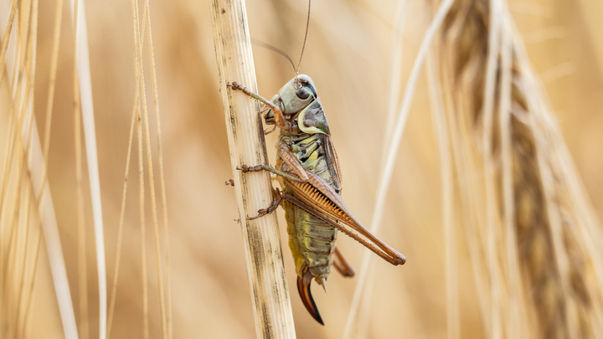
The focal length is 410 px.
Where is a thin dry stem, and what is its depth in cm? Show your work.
Location: (162, 172)
Edge pixels: (149, 8), (172, 337)
Size in pixels = √((172 - 149)² + (337 - 8)²) = 330 px
True size ≈ 3.3 cm
Distance = focal length × true size / size in pixels = 410 × 3.3 / 330 = 4.1 cm
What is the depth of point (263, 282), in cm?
4.9
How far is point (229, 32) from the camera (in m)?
0.047
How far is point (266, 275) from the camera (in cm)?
4.9
